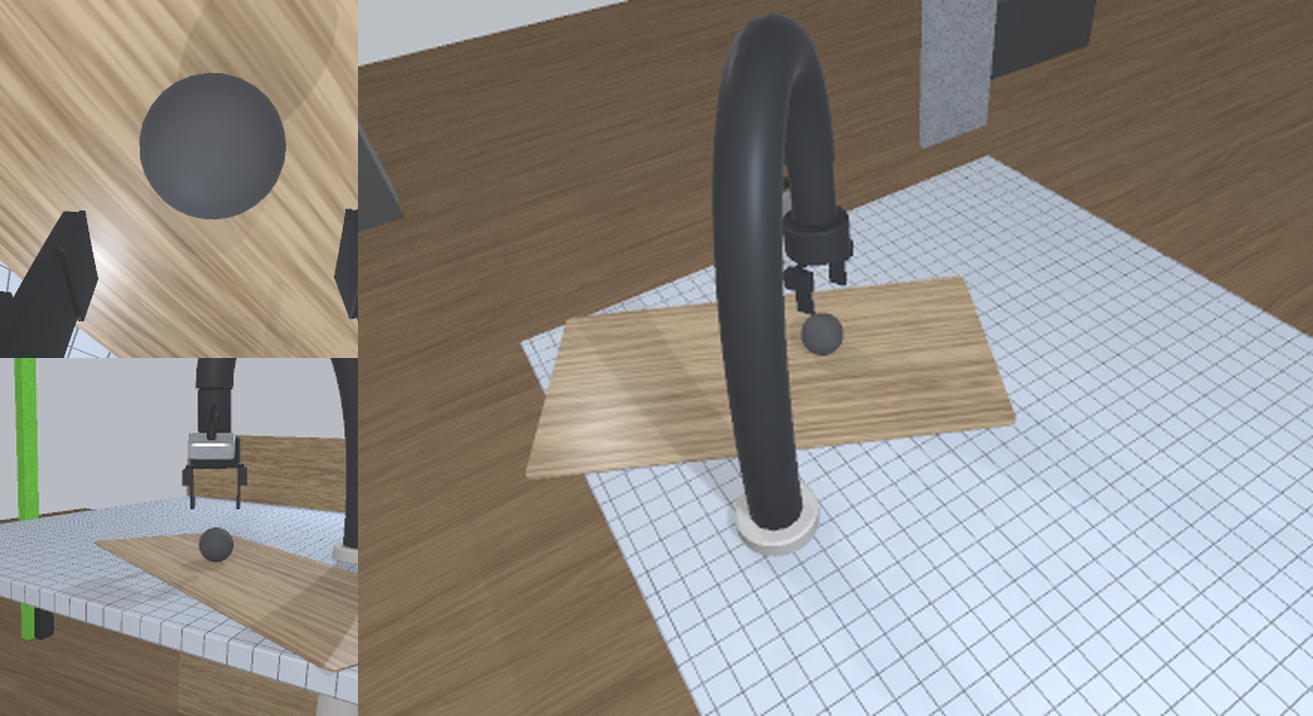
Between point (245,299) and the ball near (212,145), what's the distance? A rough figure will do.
Estimated: 13 cm.
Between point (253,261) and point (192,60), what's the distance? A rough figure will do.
Estimated: 11 cm.
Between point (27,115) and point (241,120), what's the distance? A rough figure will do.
Estimated: 12 cm.
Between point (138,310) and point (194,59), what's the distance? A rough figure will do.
Estimated: 16 cm.
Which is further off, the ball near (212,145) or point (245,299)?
Point (245,299) lies farther out.
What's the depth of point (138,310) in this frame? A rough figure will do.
The depth is 25 cm.
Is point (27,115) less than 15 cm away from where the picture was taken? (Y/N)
N
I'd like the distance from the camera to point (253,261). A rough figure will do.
Depth: 22 cm.
